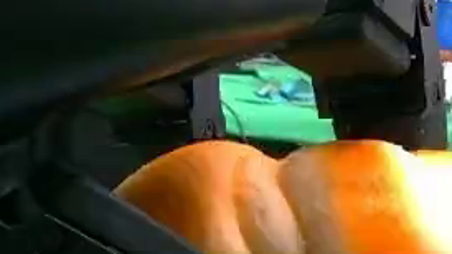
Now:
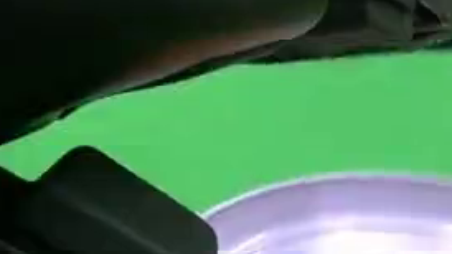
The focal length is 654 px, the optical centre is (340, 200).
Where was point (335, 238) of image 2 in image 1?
out of view
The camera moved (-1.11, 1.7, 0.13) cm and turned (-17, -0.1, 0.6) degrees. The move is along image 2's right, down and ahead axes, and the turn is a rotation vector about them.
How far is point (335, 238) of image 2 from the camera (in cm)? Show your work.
Match in image 1: out of view, so can't triangulate
Estimated depth ≈ 27.6 cm
